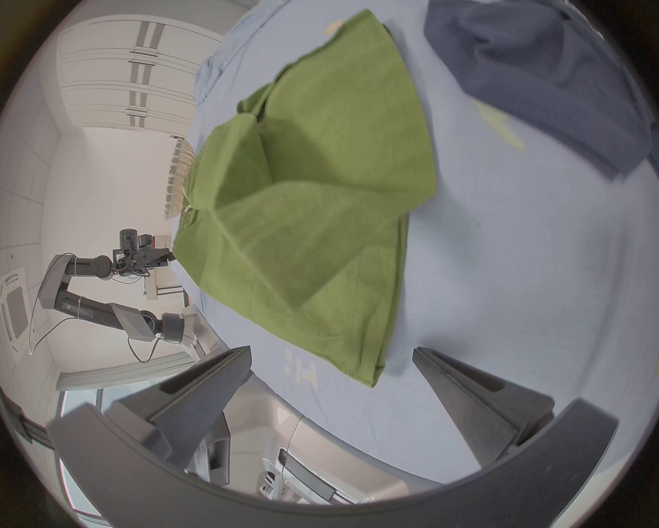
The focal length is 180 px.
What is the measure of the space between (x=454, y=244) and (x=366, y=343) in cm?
7.0

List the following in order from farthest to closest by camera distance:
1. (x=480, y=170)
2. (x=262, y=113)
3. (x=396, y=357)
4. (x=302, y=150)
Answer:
1. (x=262, y=113)
2. (x=302, y=150)
3. (x=396, y=357)
4. (x=480, y=170)

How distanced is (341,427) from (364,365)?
0.296ft

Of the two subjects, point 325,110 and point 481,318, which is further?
point 325,110

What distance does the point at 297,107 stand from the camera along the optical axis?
0.432 ft

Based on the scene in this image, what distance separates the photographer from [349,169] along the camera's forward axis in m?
0.11

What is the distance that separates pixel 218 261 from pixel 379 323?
8.72 inches

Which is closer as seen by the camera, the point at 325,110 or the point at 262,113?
the point at 325,110

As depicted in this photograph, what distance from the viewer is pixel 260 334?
7.41 inches

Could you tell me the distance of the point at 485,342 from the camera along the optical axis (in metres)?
0.07

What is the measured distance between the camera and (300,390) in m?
0.15

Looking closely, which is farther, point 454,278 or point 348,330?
point 348,330

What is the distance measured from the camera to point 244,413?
179mm

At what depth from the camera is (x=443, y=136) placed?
72 millimetres

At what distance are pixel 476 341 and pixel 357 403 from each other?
0.310ft

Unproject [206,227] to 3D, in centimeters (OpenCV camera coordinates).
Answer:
(-22.0, -6.6, 27.6)

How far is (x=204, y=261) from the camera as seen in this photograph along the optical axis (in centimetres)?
25.9

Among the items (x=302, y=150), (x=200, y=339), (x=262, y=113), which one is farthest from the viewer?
(x=200, y=339)

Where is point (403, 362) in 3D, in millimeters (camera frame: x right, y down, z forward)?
(43, 58, 92)

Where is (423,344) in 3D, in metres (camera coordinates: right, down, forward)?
(0.051, 0.044, 0.085)

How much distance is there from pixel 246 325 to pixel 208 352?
0.720 ft

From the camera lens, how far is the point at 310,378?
0.460 ft

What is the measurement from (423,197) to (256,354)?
0.23 meters
